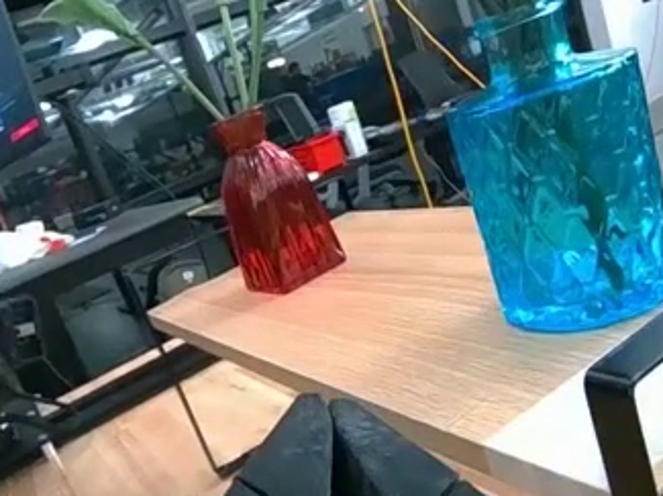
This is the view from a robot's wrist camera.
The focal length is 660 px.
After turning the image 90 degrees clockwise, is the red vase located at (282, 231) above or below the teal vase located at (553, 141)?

above

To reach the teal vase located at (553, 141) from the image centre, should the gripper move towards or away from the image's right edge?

towards

